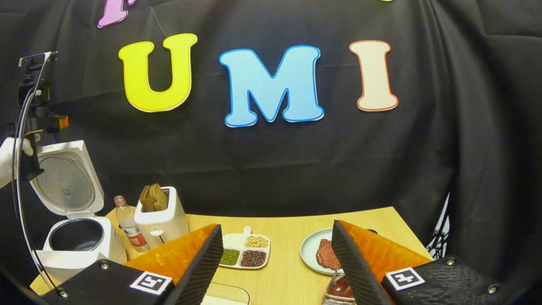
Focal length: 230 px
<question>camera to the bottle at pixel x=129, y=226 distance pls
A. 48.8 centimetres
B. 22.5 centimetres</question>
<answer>A</answer>
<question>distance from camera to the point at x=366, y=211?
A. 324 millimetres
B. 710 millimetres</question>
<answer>B</answer>
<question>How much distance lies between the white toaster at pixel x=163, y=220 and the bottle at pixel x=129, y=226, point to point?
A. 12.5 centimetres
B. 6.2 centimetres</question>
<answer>A</answer>
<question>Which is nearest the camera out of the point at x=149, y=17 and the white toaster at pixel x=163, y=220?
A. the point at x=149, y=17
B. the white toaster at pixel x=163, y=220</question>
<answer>B</answer>
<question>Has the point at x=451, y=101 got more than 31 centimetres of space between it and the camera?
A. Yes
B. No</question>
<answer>A</answer>
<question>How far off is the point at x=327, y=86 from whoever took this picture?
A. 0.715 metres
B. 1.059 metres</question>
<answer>A</answer>
